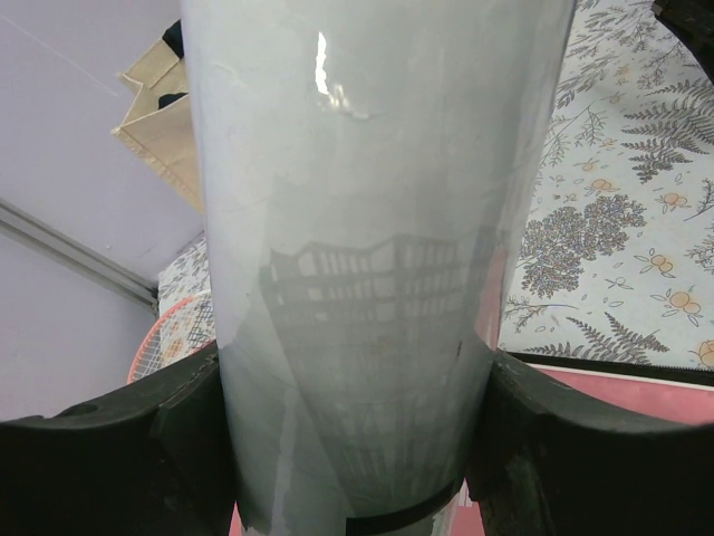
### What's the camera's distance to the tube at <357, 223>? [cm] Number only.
6.2

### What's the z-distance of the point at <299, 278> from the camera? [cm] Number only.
6.7

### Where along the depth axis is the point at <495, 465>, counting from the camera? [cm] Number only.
9.5

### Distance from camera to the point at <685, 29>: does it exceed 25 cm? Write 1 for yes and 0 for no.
1

